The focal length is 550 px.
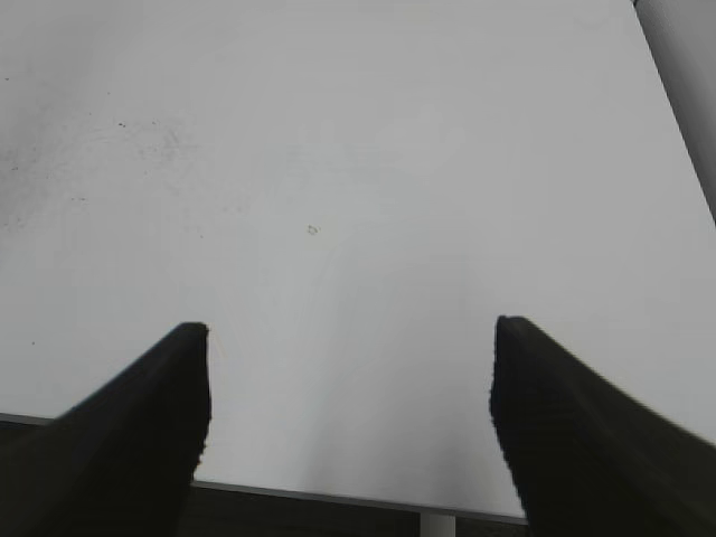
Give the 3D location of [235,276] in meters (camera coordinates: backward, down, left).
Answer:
(-0.377, 0.020, 0.086)

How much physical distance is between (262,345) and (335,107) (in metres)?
0.232

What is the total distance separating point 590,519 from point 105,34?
0.577m

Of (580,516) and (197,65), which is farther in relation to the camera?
(197,65)

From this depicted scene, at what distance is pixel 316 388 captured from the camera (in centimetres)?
33.4

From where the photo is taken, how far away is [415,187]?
0.433 meters

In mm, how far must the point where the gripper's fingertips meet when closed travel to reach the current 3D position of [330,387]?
223

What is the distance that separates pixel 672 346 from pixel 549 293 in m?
0.083

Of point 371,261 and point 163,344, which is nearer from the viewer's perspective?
point 163,344

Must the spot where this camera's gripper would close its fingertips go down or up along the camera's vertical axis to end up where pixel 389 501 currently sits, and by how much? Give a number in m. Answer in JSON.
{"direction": "down", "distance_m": 0.112}

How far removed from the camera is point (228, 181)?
16.84 inches

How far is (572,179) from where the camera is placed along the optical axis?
44.7cm

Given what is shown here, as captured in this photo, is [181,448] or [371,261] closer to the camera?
[181,448]

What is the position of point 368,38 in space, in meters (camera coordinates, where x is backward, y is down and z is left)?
(-0.546, -0.207, -0.008)

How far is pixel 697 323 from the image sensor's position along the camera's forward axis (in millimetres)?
376

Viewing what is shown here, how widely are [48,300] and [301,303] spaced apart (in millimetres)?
163

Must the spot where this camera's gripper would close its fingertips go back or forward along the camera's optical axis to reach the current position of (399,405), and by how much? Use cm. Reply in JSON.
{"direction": "forward", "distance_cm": 21.0}

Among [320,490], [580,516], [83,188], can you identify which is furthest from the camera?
[83,188]

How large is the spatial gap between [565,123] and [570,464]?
1.477 feet

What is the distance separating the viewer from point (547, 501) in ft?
0.310

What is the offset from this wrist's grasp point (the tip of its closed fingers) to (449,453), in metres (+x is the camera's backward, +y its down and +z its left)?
(-0.196, 0.093, -0.052)

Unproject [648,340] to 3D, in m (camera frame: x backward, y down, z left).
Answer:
(-0.366, 0.062, -0.190)

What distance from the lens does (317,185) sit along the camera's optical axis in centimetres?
43.2

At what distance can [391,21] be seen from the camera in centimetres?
56.5

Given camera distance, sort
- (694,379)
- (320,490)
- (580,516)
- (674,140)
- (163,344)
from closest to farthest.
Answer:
(580,516)
(163,344)
(320,490)
(694,379)
(674,140)

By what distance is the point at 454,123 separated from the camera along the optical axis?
0.479 meters

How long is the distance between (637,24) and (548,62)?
135 millimetres
